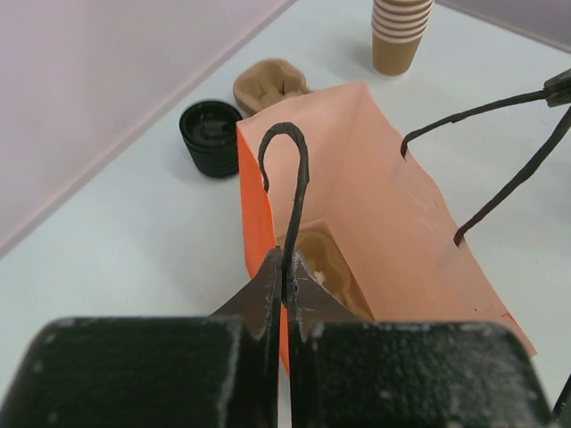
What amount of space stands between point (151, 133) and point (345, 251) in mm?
419

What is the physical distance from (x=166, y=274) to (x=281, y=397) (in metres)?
0.445

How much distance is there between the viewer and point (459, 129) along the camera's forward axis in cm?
55.6

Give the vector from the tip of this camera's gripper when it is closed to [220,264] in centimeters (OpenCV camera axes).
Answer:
(-9.4, 5.0, 34.6)

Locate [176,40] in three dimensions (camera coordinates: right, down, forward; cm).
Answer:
(-19.3, -30.3, 59.5)

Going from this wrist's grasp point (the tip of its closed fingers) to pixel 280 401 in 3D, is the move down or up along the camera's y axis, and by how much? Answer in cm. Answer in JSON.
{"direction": "down", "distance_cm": 2.9}

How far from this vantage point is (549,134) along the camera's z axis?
0.537 meters

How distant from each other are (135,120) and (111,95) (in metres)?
0.067

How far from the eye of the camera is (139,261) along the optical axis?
50.8 centimetres

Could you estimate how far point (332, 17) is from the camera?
2.295 feet

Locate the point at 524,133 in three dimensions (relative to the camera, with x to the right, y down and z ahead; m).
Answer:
(0.370, -0.131, 0.542)

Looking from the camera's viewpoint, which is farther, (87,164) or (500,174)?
(87,164)

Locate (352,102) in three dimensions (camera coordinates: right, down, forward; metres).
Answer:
(0.051, -0.091, 0.278)

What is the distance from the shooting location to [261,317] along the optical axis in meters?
0.078

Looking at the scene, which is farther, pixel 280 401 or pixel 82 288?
pixel 82 288

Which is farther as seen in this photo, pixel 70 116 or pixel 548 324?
pixel 70 116

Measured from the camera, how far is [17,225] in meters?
0.556

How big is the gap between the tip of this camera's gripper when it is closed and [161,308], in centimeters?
38.5

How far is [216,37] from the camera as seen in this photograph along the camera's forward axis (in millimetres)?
658

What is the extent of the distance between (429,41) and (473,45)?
77 millimetres

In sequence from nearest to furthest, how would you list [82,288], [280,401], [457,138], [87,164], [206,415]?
1. [206,415]
2. [280,401]
3. [82,288]
4. [457,138]
5. [87,164]

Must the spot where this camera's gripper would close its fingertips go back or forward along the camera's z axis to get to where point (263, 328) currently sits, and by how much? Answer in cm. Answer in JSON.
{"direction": "back", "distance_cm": 8.1}

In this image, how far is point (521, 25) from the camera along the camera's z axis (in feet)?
2.162

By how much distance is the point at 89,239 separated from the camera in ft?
1.748

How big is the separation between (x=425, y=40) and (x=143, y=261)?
630mm

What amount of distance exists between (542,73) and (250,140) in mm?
605

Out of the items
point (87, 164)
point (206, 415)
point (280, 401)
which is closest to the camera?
point (206, 415)
